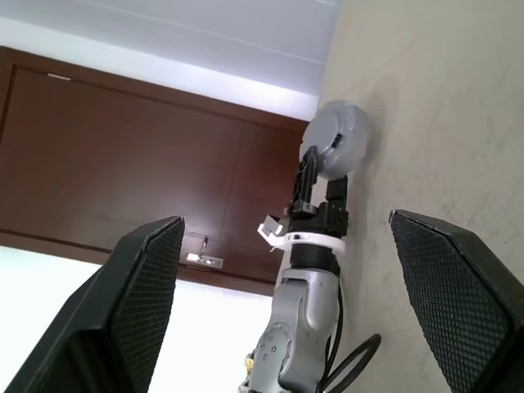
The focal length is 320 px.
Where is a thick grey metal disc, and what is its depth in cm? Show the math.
Pixel: (339, 128)
Opposite edges: (318, 165), (360, 108)
Size in pixels = √((360 − 318)² + (165 − 108)²) = 71 px
Actual size ≈ 7.7 cm
Distance = focal length × actual size ÷ size in pixels = 320 × 7.7 ÷ 71 = 34.7 cm
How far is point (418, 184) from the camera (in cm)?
27.4
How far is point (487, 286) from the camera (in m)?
0.062
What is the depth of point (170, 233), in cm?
9.1
